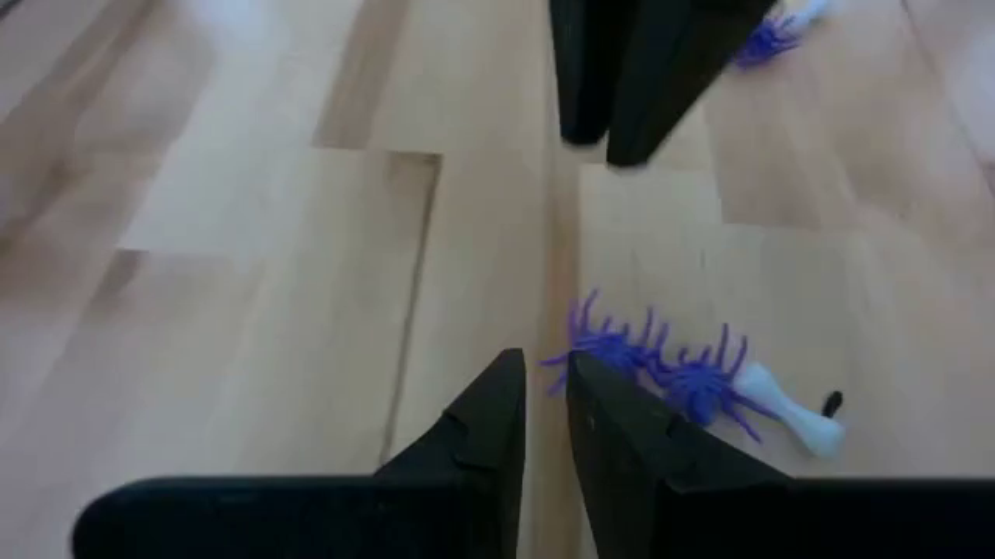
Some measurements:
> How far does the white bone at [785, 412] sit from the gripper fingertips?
About 59 mm
